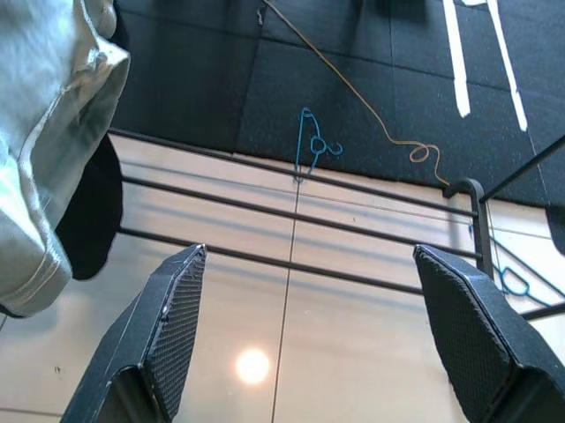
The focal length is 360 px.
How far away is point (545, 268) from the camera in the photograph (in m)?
0.969

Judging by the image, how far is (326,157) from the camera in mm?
989

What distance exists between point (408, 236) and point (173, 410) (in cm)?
91.9

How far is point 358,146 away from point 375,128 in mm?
91

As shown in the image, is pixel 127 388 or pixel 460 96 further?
pixel 460 96

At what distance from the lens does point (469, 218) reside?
0.977 metres

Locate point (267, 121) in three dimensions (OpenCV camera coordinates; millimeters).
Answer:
(-40, -238, 1019)

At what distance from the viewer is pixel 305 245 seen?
2.858 ft

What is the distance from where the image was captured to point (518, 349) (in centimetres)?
6.7

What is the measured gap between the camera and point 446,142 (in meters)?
1.070

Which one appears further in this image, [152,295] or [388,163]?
[388,163]

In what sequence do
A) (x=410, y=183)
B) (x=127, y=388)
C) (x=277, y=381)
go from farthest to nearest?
(x=410, y=183), (x=277, y=381), (x=127, y=388)

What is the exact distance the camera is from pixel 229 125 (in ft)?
3.269

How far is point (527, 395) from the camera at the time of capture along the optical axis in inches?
2.60

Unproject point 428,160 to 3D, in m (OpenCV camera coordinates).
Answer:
(0.437, -0.126, 1.036)

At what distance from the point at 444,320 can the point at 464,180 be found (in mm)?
973

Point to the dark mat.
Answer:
[202,80]

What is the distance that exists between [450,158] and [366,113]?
0.285m
